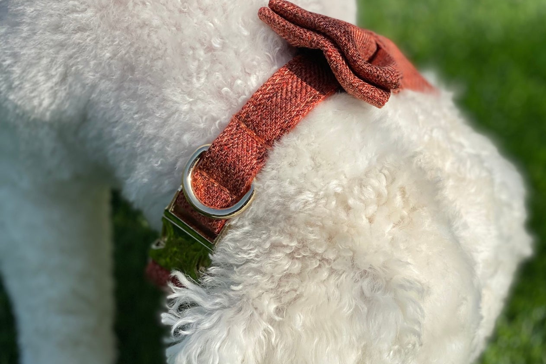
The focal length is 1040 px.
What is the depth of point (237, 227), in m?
0.420
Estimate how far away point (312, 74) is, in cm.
42.9
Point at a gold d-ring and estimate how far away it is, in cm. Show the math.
Location: (209, 209)
Edge pixels: (184, 169), (237, 214)
Apparent size = sqrt((237 - 184)**2 + (214 - 169)**2) = 70 px
Real size ~ 2.8 cm
Depth = focal length * real size / apparent size = 1040 * 2.8 / 70 = 41.6 cm
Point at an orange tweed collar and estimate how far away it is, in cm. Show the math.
Location: (268, 122)
Edge pixels: (146, 270), (363, 30)
Apparent size = sqrt((363 - 146)**2 + (270 - 30)**2) = 324 px
Real size ~ 13.2 cm
Depth = focal length * real size / apparent size = 1040 * 13.2 / 324 = 42.4 cm
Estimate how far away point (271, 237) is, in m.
0.409
